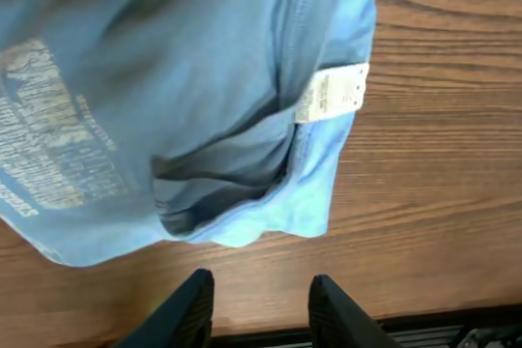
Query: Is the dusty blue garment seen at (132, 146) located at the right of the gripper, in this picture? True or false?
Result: false
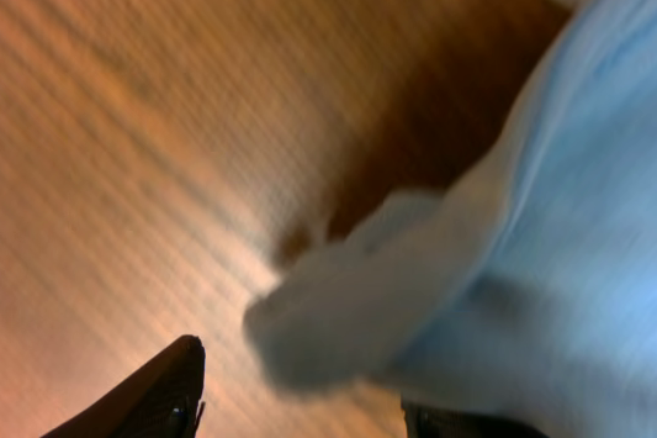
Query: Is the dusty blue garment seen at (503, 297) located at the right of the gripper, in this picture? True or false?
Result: true
